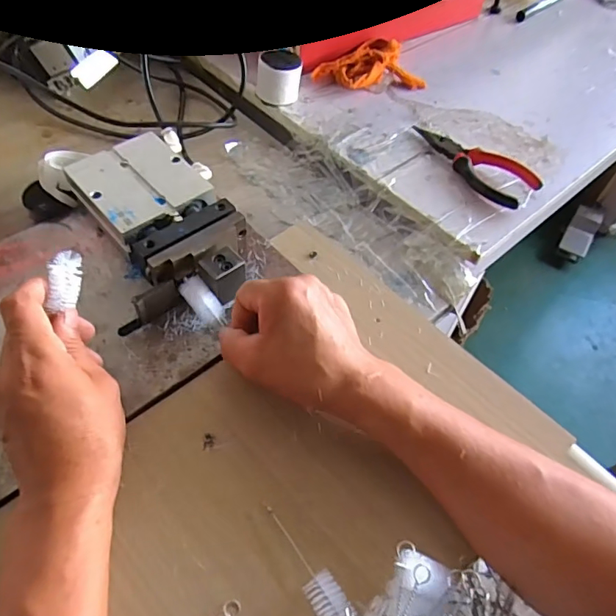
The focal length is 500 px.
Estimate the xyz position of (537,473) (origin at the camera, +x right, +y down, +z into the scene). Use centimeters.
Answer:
(14.2, 10.3, 30.9)

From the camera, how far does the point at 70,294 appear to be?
0.345 m

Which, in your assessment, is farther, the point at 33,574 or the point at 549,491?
the point at 549,491

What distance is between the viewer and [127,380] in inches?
15.23

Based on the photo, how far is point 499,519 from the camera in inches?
12.09

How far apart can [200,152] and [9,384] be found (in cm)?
36.7

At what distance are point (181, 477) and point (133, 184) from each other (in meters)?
0.273

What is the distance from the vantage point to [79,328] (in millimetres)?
358

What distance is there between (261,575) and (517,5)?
960 mm

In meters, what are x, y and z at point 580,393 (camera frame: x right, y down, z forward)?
(0.707, 0.222, 1.295)

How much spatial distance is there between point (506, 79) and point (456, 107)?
134 mm

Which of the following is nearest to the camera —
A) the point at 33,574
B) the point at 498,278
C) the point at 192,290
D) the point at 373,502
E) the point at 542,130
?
the point at 33,574

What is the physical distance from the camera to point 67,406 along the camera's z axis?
296 millimetres

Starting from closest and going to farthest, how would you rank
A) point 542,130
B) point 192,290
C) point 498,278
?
point 192,290 < point 542,130 < point 498,278

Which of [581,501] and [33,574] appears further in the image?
[581,501]

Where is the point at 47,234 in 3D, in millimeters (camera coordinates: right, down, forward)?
(-251, -71, 481)

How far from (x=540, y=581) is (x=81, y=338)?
1.109 ft

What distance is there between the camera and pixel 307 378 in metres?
0.331

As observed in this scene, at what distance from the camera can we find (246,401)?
0.387m

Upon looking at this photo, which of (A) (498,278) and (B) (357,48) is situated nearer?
(B) (357,48)

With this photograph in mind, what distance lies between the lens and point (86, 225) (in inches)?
19.20

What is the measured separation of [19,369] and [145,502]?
12.4cm

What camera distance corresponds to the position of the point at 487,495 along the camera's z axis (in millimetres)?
309
